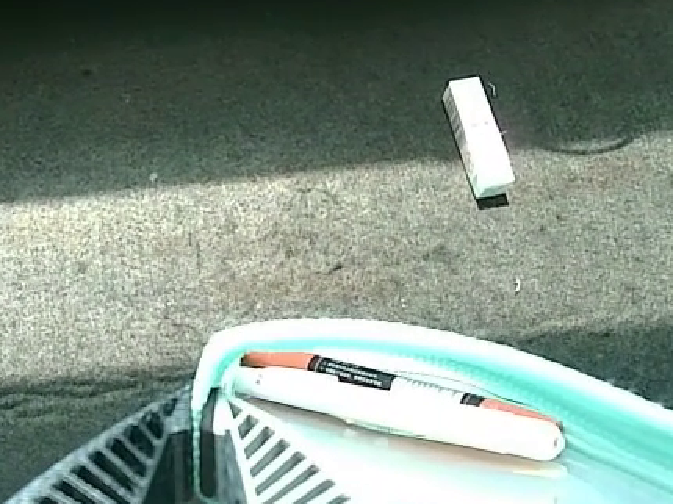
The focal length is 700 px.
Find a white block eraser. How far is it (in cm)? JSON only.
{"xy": [478, 138], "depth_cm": 32.1}
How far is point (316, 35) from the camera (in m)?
0.33
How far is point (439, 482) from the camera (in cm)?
13.9
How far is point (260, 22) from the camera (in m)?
0.33
